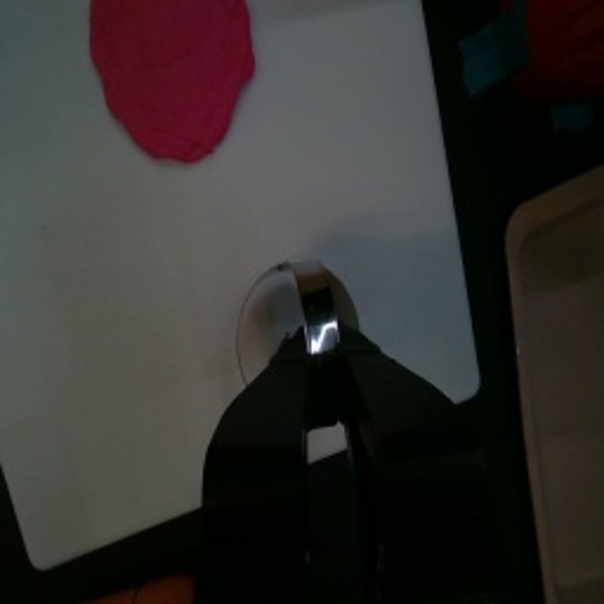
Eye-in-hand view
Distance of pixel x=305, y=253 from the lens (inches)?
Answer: 8.5 inches
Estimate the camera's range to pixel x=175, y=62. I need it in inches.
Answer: 7.6 inches
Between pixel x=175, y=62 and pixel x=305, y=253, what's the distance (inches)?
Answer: 4.1 inches
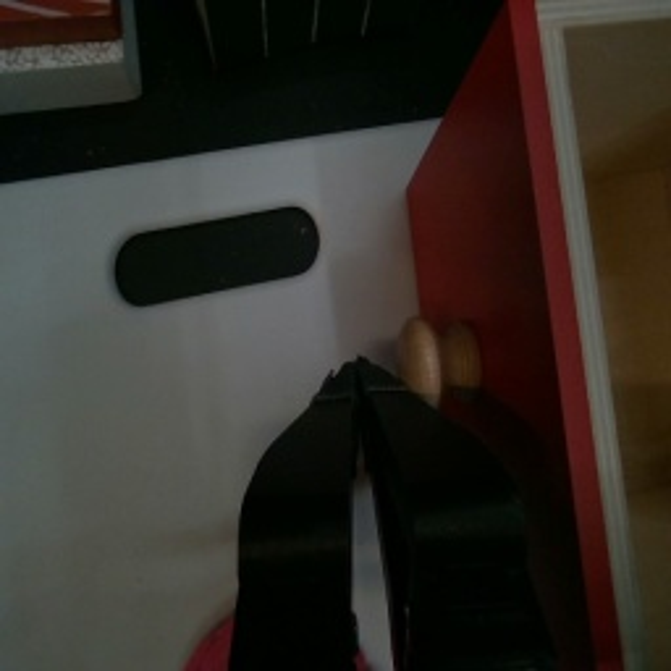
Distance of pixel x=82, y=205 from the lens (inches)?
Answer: 6.2 inches
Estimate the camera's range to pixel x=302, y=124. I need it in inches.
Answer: 6.6 inches
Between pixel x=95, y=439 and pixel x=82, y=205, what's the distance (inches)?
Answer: 2.6 inches
